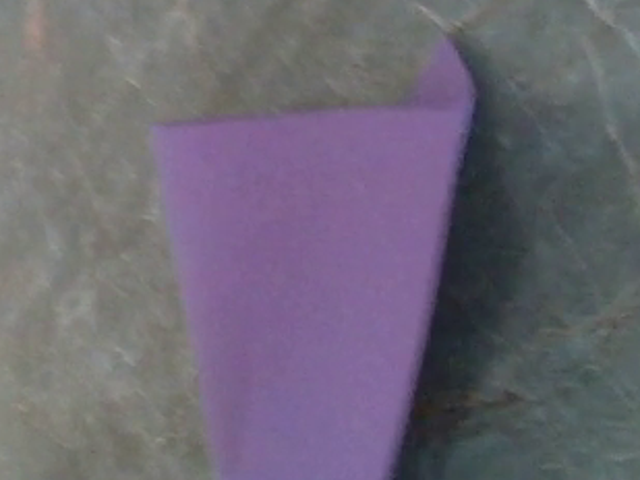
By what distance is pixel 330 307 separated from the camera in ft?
0.544

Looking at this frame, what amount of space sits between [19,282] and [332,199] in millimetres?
176

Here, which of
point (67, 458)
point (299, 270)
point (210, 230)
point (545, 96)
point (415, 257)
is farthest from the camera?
point (67, 458)

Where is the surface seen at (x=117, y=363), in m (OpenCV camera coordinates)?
(-0.062, 0.038, 0.244)

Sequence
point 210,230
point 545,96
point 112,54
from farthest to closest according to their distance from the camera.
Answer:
point 112,54
point 210,230
point 545,96

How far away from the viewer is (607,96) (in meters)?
0.120

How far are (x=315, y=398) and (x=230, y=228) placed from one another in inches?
1.71

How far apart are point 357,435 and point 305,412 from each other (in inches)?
0.61

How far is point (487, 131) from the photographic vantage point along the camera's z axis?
136 mm

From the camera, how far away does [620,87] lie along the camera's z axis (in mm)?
119

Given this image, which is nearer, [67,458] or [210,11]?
[210,11]

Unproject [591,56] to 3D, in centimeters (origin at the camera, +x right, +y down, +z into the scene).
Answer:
(3.9, -2.7, 12.1)

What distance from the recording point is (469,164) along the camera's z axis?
0.139m

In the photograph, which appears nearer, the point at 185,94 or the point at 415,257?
the point at 415,257

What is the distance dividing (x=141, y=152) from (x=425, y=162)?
9.9cm

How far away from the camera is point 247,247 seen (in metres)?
0.184

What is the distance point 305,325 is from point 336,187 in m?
0.032

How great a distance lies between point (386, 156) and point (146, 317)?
10.6 centimetres

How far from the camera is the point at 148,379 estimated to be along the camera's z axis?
23.2 centimetres

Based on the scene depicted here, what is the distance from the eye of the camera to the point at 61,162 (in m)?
0.253

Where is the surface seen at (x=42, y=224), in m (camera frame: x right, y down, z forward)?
(-0.095, -0.005, 0.269)

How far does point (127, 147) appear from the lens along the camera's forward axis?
0.723 feet
